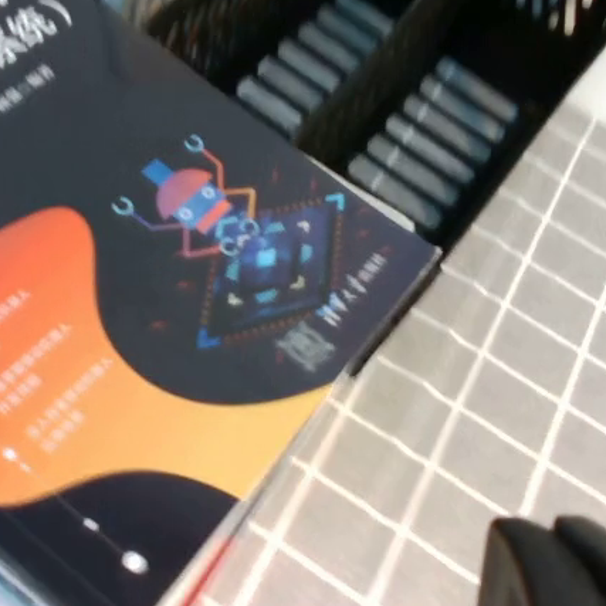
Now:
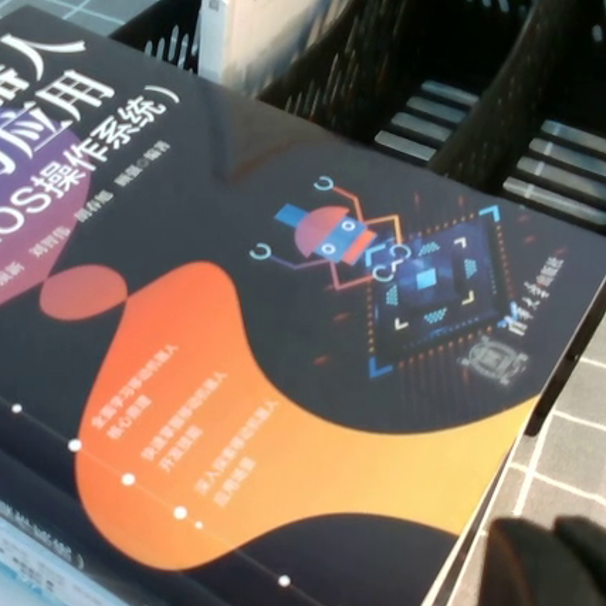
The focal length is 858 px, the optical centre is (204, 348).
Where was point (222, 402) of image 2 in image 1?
[62, 354]
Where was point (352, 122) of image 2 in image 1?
[256, 29]
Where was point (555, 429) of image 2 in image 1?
[372, 368]
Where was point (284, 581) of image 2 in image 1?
[88, 524]
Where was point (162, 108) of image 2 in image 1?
[52, 27]
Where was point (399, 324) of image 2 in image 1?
[232, 299]
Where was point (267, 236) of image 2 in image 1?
[131, 190]
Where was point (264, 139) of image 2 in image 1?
[148, 83]
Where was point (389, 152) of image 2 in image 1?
[287, 64]
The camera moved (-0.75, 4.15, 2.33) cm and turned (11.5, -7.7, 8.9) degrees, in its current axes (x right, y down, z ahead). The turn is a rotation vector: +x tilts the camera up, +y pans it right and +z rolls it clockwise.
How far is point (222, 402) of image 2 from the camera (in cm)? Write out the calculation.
Match in image 1: (62, 354)
Lens distortion: small
Corrected for the turn = (62, 354) rotated by (-11.5, 7.7, -8.9) degrees = (193, 541)
Disparity in y = 541 - 402 = 139 px
Pixels from centre = 541 - 348 = 193 px
Depth = (focal length × move down - pixels from centre × move ahead) / disparity = (858 × 4.15 - 193 × 2.33) / 139 = (3560.7 - 449.69) / 139 = 3111.01 / 139 = 22.4 cm
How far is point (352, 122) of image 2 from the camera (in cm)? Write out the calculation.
Match in image 1: (256, 29)
Lens distortion: small
Corrected for the turn = (256, 29) rotated by (-11.5, 7.7, -8.9) degrees = (332, 198)
Disparity in y = 198 - 122 = 76 px
Pixels from centre = 198 - 348 = -150 px
Depth = (focal length × move down - pixels from centre × move ahead) / disparity = (858 × 4.15 - (-150) × 2.33) / 76 = (3560.7 - (-349.5)) / 76 = 3910.2 / 76 = 51.4 cm
